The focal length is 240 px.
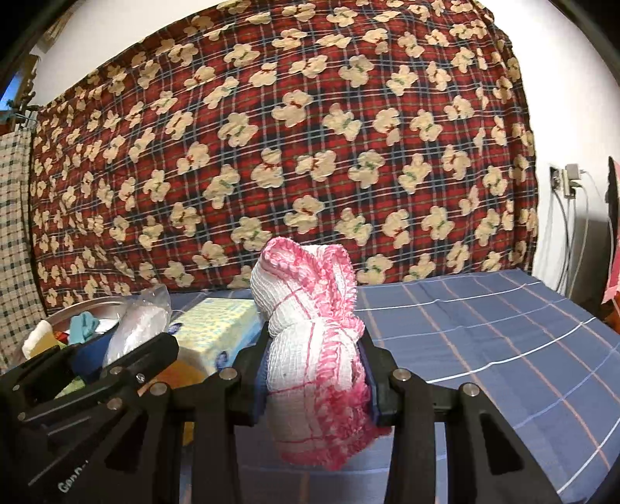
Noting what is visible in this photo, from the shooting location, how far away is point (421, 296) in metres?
0.413

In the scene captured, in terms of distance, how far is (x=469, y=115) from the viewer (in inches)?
14.38

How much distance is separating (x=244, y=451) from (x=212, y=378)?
0.139 metres

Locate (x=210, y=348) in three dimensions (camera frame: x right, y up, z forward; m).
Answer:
(-0.110, -0.088, 0.231)

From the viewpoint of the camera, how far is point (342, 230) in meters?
0.467

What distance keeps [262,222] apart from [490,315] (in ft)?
1.470

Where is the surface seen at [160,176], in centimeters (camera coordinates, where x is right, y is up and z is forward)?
(-32.2, 19.1, 40.4)

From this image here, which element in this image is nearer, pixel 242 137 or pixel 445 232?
pixel 242 137

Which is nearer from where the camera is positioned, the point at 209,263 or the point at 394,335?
the point at 394,335

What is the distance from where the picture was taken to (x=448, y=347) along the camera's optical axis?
26.0 centimetres

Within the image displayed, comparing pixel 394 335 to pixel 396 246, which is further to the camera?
pixel 396 246

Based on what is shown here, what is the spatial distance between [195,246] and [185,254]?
0.034m

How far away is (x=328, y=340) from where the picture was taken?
3.39 inches

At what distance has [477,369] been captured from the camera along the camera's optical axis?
0.682 feet

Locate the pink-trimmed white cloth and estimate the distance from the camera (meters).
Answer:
(310, 341), 0.087 meters

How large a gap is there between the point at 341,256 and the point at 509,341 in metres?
0.308

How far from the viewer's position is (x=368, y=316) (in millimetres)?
368

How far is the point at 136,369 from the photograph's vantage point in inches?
3.27
